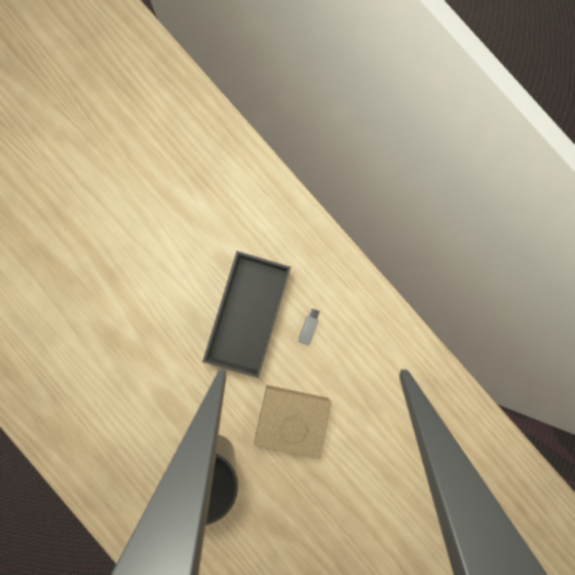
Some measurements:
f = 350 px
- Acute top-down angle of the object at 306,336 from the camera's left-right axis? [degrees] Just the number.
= 69
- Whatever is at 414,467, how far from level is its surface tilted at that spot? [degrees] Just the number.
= 0
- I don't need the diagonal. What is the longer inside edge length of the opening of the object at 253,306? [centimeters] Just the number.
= 13.7
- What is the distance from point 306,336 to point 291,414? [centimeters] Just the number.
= 10.0
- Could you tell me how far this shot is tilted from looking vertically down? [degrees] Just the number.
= 5
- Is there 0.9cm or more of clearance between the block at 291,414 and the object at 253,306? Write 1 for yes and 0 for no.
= 1
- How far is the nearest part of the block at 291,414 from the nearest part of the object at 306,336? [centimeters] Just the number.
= 6.2
